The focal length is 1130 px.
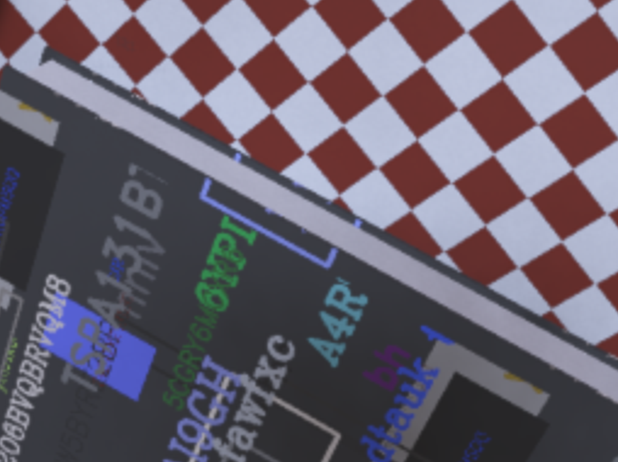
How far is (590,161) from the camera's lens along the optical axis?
16.9cm

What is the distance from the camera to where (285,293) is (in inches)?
7.31

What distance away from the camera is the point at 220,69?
0.613 ft

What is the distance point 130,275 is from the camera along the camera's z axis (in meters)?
0.197

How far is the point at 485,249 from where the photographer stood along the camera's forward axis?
0.182 metres

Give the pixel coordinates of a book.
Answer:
[346, 446]

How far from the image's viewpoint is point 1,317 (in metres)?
0.212

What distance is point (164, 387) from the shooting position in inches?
8.05

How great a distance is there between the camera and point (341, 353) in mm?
187
